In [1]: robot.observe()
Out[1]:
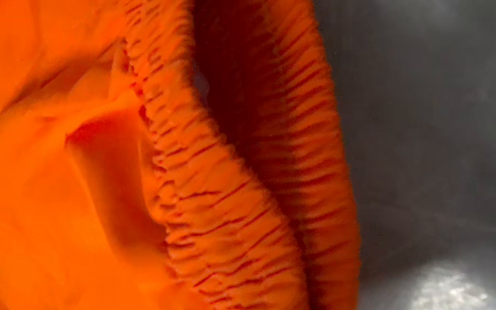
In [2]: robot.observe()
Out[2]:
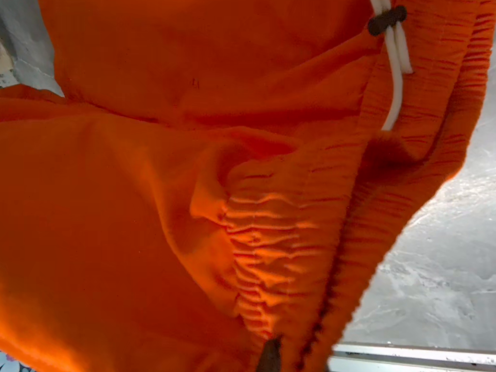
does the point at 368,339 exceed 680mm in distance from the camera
no
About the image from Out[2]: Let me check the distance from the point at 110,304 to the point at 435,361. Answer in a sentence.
The segment joining the point at 110,304 and the point at 435,361 has a length of 276mm.
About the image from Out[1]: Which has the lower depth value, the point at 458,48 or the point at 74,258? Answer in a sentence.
Weighing the point at 458,48 against the point at 74,258 for camera distance, the nearer is the point at 458,48.
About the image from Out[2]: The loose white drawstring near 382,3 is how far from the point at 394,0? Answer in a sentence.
The straight-line distance between the point at 394,0 and the loose white drawstring near 382,3 is 8mm.
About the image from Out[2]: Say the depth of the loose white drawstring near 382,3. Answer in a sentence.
From where the picture was taken, the loose white drawstring near 382,3 is about 176mm away.
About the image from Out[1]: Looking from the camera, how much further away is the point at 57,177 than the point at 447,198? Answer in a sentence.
Compared with the point at 447,198, the point at 57,177 is farther from the lens by 95mm.
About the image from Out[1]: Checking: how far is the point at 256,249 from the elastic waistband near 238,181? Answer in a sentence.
A string stretched from the point at 256,249 to the elastic waistband near 238,181 would measure 16mm.
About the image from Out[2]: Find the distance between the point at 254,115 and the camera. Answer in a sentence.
The distance between the camera and the point at 254,115 comes out to 265mm.
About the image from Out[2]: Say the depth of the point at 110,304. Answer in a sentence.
The distance from the camera to the point at 110,304 is 176mm.
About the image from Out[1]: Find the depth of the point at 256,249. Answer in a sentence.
Measured from the camera, the point at 256,249 is 89mm away.
